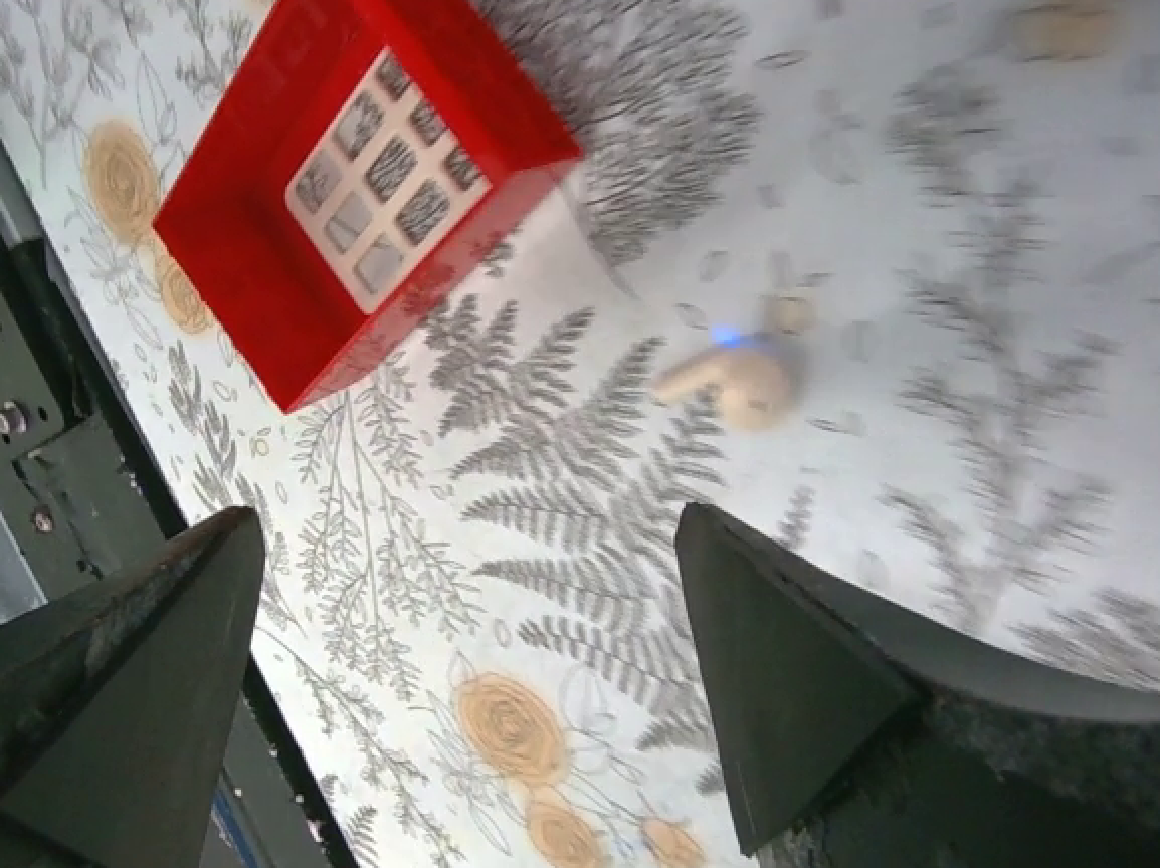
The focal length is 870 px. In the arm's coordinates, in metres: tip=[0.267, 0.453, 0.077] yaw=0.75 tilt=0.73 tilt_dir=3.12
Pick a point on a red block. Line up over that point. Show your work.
Red block: pixel (320, 238)
Spot straight below the gripper: (639, 392)
Gap right in the picture ≈ -0.096 m
Gap up in the picture ≈ 0.028 m
Picture right, in the arm's axes = (cos(yaw), sin(yaw)) = (cos(0.75), sin(0.75)) = (0.732, 0.682)
Picture up, in the arm's axes = (-sin(yaw), cos(yaw)) = (-0.682, 0.732)
Move = gap right × picture right + gap up × picture up = -0.096 × (0.732, 0.682) + 0.028 × (-0.682, 0.732) = (-0.089, -0.045) m
New position = tip + move = (0.267, 0.453) + (-0.089, -0.045) = (0.178, 0.408) m
Distance to move = √((-0.089)² + (-0.045)²) = 0.100 m
Lined up before moving (within 0.02 m)? 0.100 ≥ 0.02, so no
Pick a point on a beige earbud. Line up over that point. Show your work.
Beige earbud: pixel (740, 372)
Spot straight below the gripper: (639, 392)
Gap right in the picture ≈ 0.024 m
Gap up in the picture ≈ 0.009 m
Picture right, in the arm's axes = (cos(yaw), sin(yaw)) = (cos(0.75), sin(0.75)) = (0.732, 0.682)
Picture up, in the arm's axes = (-sin(yaw), cos(yaw)) = (-0.682, 0.732)
Move = gap right × picture right + gap up × picture up = 0.024 × (0.732, 0.682) + 0.009 × (-0.682, 0.732) = (0.011, 0.023) m
New position = tip + move = (0.267, 0.453) + (0.011, 0.023) = (0.278, 0.476) m
Distance to move = √(0.011² + 0.023²) = 0.025 m
Lined up before moving (within 0.02 m)? 0.025 ≥ 0.02, so no
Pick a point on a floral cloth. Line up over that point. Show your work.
Floral cloth: pixel (947, 131)
Spot straight below the gripper: (639, 392)
Gap right in the picture ≈ 0.055 m
Gap up in the picture ≈ 0.061 m
Picture right, in the arm's axes = (cos(yaw), sin(yaw)) = (cos(0.75), sin(0.75)) = (0.732, 0.682)
Picture up, in the arm's axes = (-sin(yaw), cos(yaw)) = (-0.682, 0.732)
Move = gap right × picture right + gap up × picture up = 0.055 × (0.732, 0.682) + 0.061 × (-0.682, 0.732) = (-0.001, 0.082) m
New position = tip + move = (0.267, 0.453) + (-0.001, 0.082) = (0.266, 0.535) m
Distance to move = √((-0.001)² + 0.082²) = 0.082 m
Lined up before moving (within 0.02 m)? 0.082 ≥ 0.02, so no
